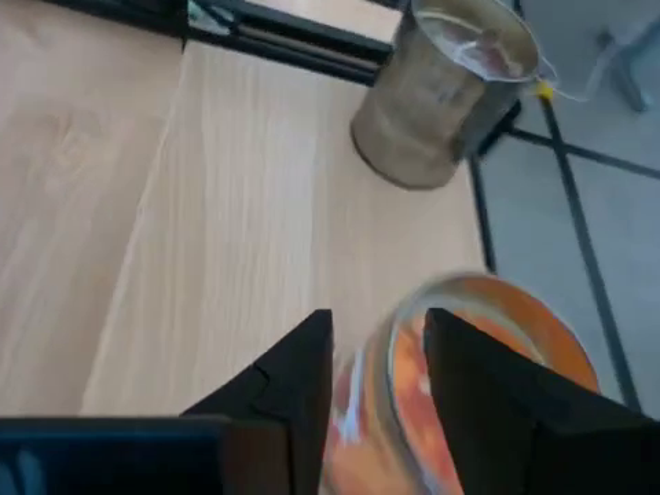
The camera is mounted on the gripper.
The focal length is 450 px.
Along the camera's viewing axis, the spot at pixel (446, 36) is 0.234 m out.
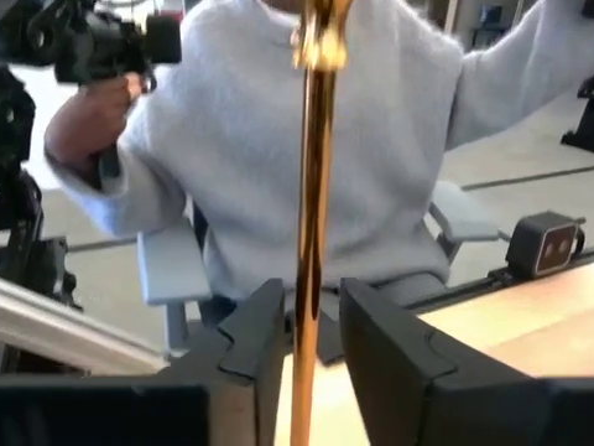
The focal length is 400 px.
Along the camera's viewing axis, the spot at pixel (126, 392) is 0.034 m out.
